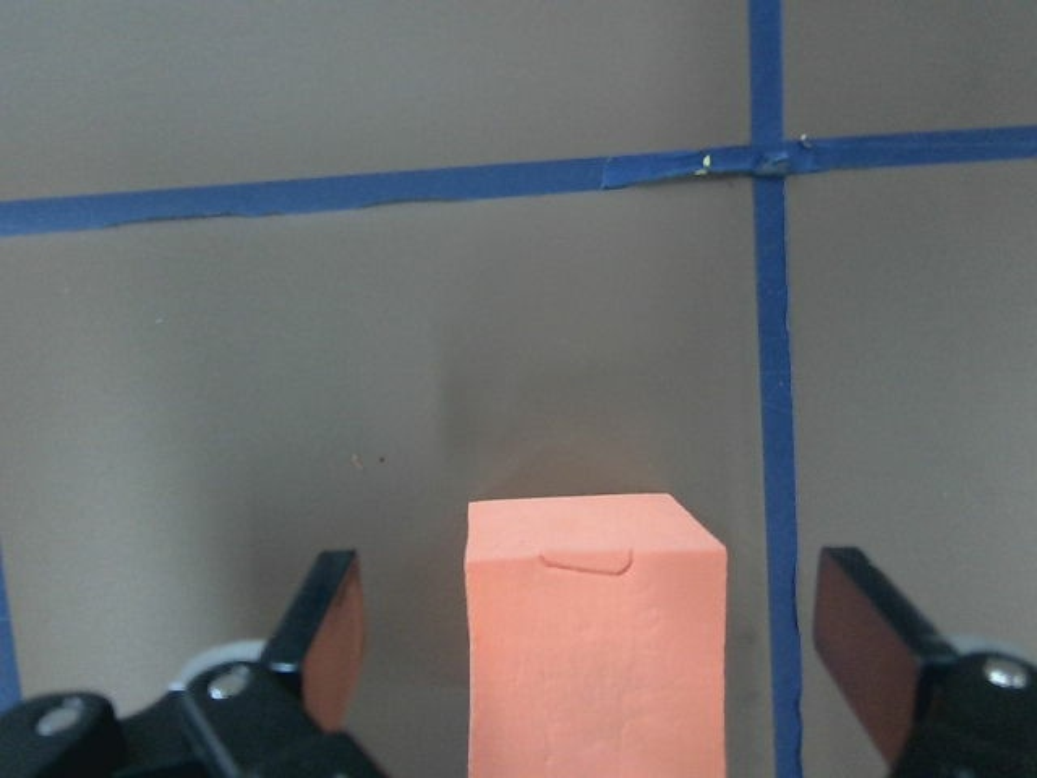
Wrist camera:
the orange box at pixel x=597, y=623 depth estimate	17 cm
